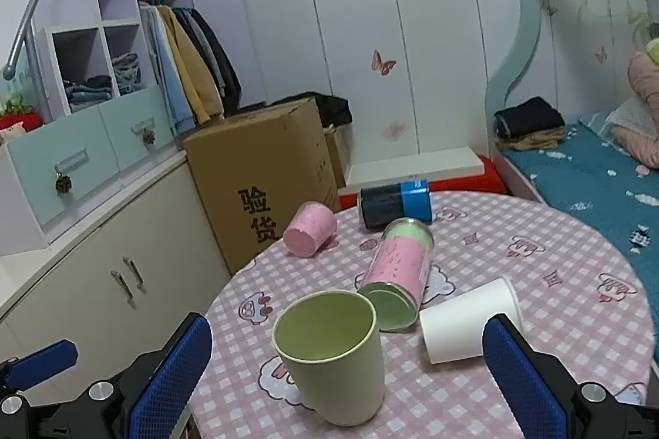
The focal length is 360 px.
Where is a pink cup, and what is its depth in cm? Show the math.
Location: (313, 225)
Edge pixels: (289, 250), (328, 208)
Span in pixels = √((328 − 289)² + (250 − 208)²) = 57 px
Physical span ≈ 8.9 cm
Depth = focal length × physical span / span in pixels = 360 × 8.9 / 57 = 56.2 cm
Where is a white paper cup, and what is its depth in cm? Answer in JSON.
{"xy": [454, 325], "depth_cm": 29.7}
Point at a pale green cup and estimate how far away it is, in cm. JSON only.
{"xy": [326, 338], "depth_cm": 29.8}
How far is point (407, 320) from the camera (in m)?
0.360
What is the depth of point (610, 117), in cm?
131.7
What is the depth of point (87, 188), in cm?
86.9
